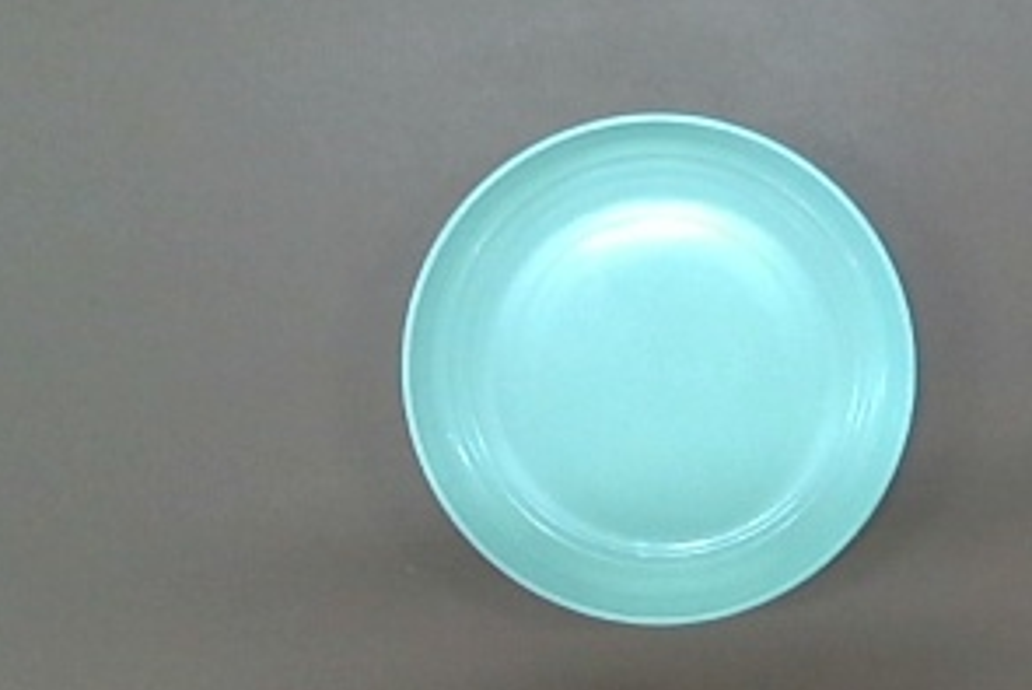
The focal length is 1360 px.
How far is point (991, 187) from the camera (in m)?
0.54
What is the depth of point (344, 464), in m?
0.55
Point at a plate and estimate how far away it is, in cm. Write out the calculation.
Pixel: (659, 330)
Edge pixels: (404, 369), (914, 369)
Size in pixels = 914 − 404 = 510 px
Physical size ≈ 19.7 cm
Distance = focal length × physical size / size in pixels = 1360 × 19.7 / 510 = 52.5 cm
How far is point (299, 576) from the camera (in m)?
0.56
